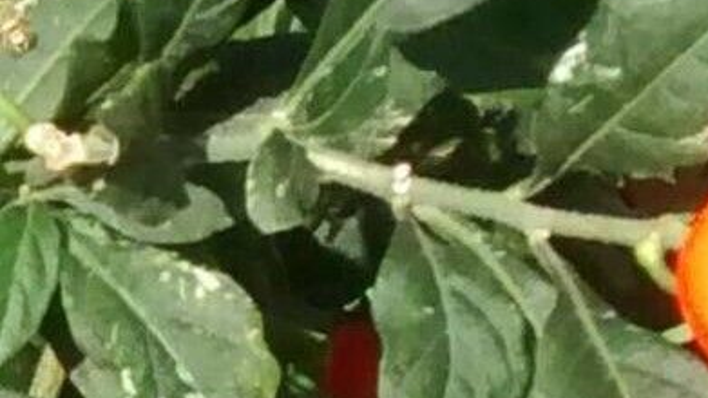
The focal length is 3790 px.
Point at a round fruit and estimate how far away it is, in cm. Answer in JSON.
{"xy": [354, 369], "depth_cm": 26.5}
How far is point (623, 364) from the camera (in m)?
0.24
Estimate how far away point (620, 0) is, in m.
0.24
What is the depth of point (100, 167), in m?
0.24
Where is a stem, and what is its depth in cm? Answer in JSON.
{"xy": [487, 203], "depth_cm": 24.3}
